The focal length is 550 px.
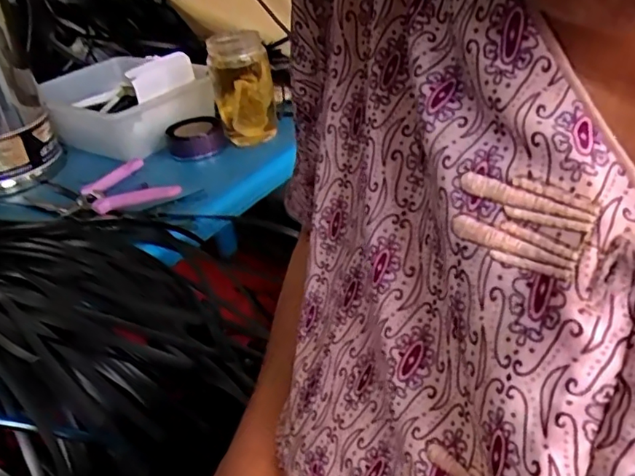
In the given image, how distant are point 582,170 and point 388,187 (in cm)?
7.8

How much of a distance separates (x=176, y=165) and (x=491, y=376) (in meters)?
0.676

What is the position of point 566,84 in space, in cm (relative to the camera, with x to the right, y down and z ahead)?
(6.5, -4.0, 14.5)

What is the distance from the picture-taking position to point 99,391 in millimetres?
518

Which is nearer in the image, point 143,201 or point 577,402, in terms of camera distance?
point 577,402

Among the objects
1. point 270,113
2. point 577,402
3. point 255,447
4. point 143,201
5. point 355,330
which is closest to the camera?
point 577,402

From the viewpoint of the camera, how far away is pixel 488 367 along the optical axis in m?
0.141

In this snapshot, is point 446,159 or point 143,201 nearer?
point 446,159

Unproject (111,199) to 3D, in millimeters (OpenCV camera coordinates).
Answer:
(-238, -44, 641)

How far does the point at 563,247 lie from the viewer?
0.429ft

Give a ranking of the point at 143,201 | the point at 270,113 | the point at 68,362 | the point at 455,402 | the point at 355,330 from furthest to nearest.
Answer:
the point at 270,113, the point at 143,201, the point at 68,362, the point at 355,330, the point at 455,402

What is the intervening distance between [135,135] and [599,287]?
0.718m

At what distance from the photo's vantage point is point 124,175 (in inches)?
28.64

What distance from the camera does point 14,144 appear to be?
0.719 metres

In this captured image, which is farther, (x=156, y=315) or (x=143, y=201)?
(x=143, y=201)

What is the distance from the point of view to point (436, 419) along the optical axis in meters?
0.172

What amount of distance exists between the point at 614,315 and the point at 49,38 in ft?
3.742

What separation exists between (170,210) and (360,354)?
0.459 meters

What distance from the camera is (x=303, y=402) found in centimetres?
23.5

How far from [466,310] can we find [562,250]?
31mm

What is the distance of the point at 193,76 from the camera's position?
802 millimetres

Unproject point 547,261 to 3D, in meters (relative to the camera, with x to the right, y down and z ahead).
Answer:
(0.055, 0.006, 0.133)

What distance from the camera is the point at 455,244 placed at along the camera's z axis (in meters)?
0.154
